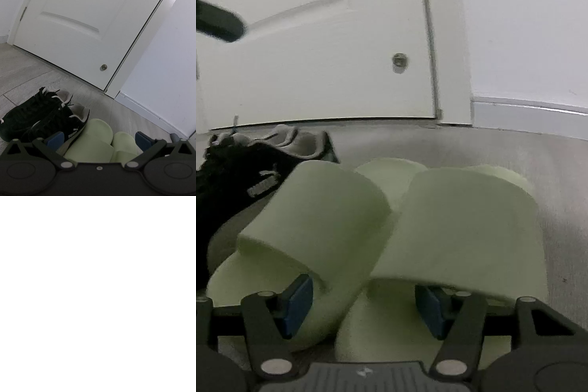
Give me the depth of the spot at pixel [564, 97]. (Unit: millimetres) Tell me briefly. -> The spot at pixel [564, 97] has a depth from the camera of 470 mm.
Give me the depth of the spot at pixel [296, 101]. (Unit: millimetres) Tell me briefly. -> The spot at pixel [296, 101] has a depth from the camera of 696 mm.
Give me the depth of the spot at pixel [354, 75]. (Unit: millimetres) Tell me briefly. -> The spot at pixel [354, 75] has a depth from the camera of 608 mm.
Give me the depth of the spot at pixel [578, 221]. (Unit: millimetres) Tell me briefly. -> The spot at pixel [578, 221] has a depth from the camera of 271 mm.
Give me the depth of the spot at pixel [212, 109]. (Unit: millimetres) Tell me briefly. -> The spot at pixel [212, 109] has a depth from the camera of 828 mm.
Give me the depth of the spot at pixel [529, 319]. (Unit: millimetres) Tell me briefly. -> The spot at pixel [529, 319] has a depth from the camera of 71 mm.
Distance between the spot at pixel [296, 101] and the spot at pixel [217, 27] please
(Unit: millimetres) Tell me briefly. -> The spot at pixel [296, 101] and the spot at pixel [217, 27] are 653 mm apart.
